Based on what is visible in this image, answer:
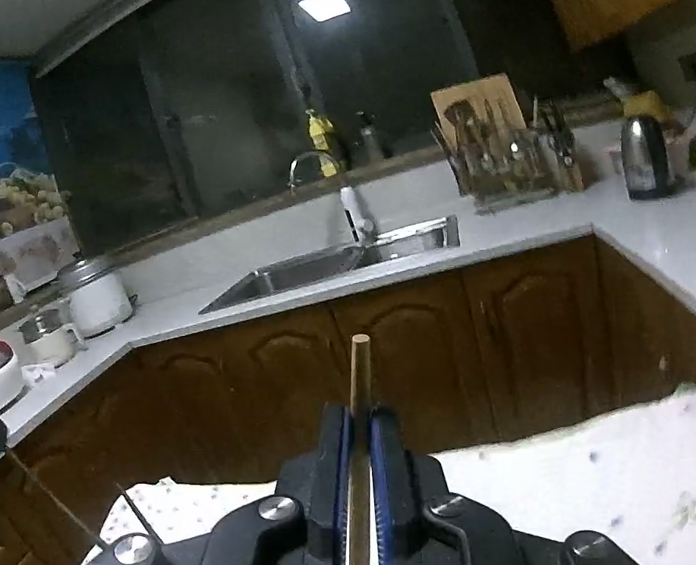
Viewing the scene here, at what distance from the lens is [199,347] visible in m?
1.317

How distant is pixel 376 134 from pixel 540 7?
828 mm

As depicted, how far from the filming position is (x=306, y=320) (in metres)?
1.224

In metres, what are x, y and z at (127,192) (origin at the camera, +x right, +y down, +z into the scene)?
(-1.006, -0.417, 1.941)

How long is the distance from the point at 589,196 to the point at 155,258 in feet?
5.424

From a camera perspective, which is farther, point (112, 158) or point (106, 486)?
point (112, 158)

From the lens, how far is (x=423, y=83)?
1.612 metres

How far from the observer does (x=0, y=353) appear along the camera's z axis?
1.079 metres

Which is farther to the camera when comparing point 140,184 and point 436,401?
point 140,184

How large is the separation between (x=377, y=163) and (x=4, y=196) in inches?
63.78

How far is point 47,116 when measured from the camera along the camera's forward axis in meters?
1.888

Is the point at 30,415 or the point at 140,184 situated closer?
the point at 30,415

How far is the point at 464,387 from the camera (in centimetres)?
118.5

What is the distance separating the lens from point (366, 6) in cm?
156.8

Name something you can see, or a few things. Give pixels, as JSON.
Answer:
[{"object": "wooden stick", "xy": [360, 382]}]

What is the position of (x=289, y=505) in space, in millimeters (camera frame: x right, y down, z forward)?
(-10, 40, 76)

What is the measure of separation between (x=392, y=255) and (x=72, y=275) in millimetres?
1190

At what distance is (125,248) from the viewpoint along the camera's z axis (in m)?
1.929
